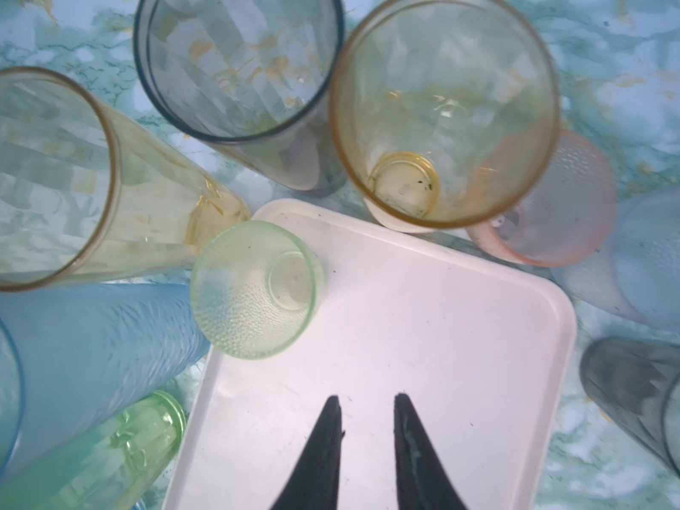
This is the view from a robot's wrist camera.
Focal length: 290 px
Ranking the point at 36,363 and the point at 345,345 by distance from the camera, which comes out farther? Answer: The point at 345,345
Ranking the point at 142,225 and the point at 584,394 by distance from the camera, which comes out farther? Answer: The point at 584,394
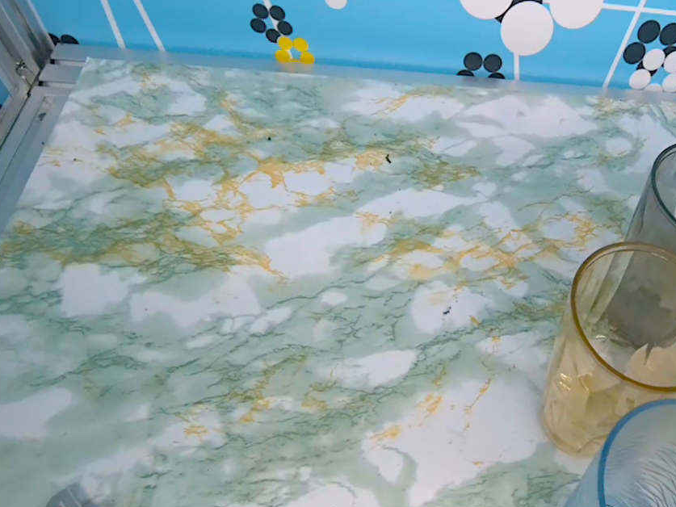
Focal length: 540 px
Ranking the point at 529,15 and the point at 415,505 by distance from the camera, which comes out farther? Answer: The point at 529,15
